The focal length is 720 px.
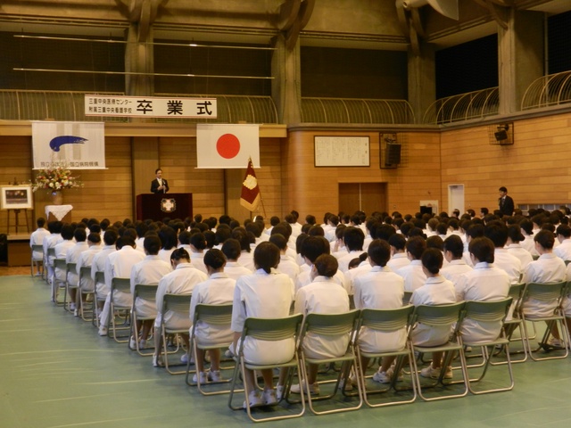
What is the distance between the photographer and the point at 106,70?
83.0ft

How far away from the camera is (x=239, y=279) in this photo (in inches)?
266

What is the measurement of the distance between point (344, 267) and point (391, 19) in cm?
1970

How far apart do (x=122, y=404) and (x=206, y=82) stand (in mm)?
20543

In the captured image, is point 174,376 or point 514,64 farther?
point 514,64

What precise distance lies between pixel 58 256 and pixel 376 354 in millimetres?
8564

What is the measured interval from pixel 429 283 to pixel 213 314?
7.25ft

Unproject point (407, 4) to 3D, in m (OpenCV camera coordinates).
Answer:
(4.41, -7.58, 26.20)

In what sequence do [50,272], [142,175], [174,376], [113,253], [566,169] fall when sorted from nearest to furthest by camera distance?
1. [174,376]
2. [113,253]
3. [50,272]
4. [566,169]
5. [142,175]

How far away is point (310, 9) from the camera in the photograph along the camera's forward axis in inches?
951

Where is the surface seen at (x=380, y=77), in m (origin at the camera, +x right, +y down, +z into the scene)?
(3.76, -5.43, 28.64)

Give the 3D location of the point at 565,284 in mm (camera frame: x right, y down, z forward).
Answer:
(3325, 843, 8594)

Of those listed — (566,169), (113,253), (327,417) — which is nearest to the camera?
(327,417)

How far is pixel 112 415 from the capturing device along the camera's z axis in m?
6.71

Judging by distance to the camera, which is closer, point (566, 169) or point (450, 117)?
point (566, 169)

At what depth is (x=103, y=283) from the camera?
10.9m

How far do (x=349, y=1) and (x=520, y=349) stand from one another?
19737 millimetres

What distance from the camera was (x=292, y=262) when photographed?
9266 millimetres

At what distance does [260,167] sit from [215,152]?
2279mm

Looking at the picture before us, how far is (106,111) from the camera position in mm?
21812

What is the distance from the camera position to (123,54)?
2552 cm

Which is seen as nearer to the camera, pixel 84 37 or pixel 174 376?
pixel 174 376

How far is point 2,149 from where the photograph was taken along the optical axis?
23312 mm
